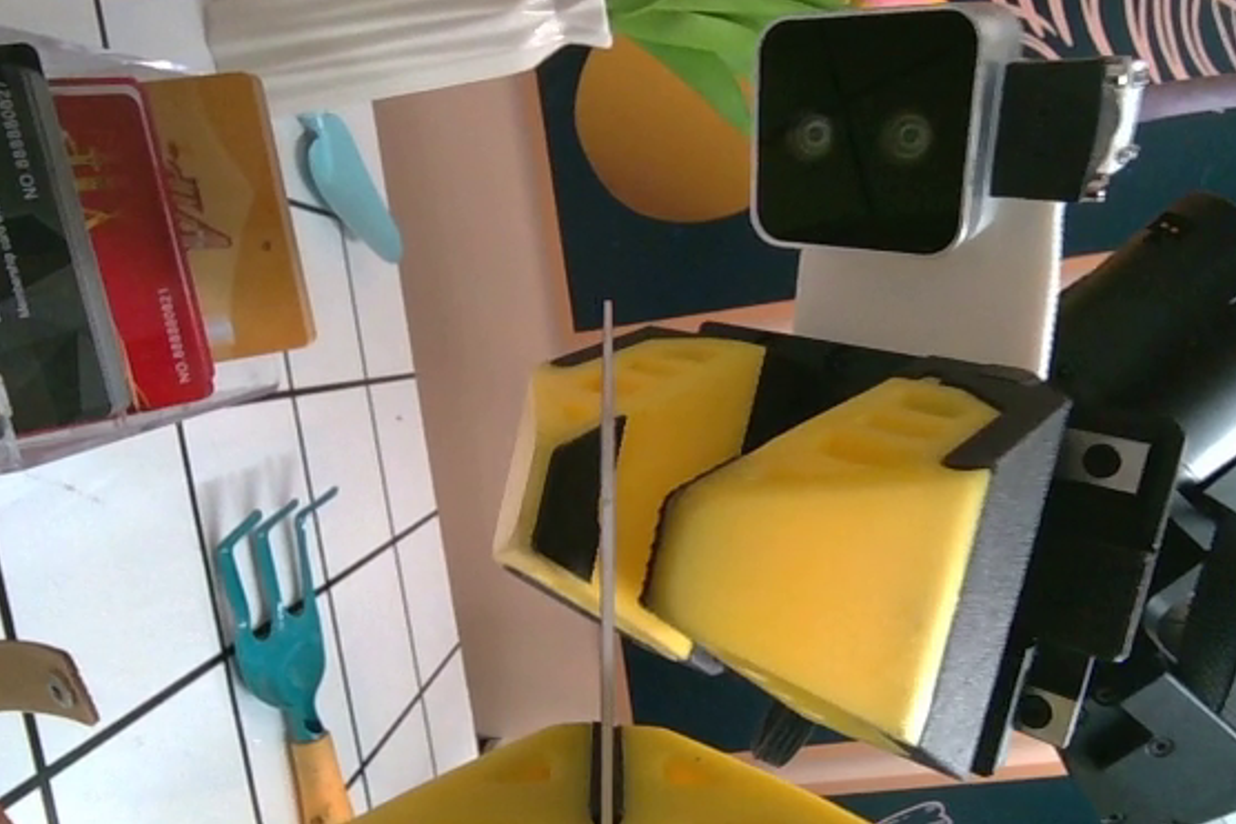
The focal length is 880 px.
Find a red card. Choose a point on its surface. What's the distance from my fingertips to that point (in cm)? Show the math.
Where the fingertips would meet: at (608, 771), depth: about 9.4 cm
Red card: at (103, 114), depth: about 23.4 cm
Ahead = object depth - fingertip depth = 23.4 - 9.4 = 14.0 cm
Right of the fingertips: about -13.4 cm
Down from the fingertips: about -12.5 cm
Straight-line distance = sqrt(ahead^2 + right^2 + down^2) = sqrt(14.0^2 + (-13.4)^2 + (-12.5)^2) = 23.1 cm
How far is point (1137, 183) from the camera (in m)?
0.612
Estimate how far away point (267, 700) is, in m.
0.369
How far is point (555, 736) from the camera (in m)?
0.089
